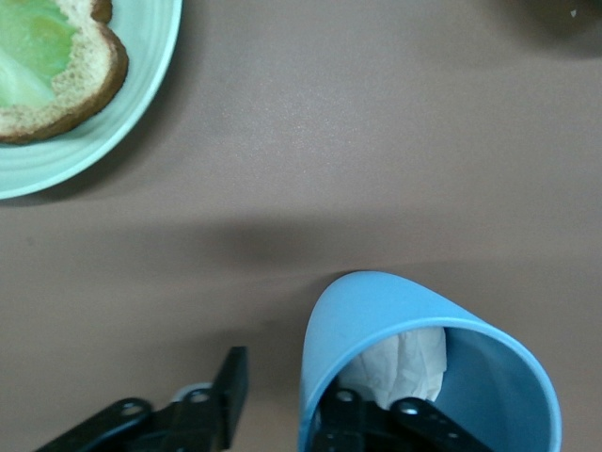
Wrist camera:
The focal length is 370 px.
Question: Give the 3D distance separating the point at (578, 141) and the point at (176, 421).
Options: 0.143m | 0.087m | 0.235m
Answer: 0.235m

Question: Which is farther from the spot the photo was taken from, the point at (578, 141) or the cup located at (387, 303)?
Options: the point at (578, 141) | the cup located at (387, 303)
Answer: the point at (578, 141)

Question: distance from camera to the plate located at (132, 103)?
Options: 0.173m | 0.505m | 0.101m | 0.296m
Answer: 0.173m

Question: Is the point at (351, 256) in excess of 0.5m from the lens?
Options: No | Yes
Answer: No

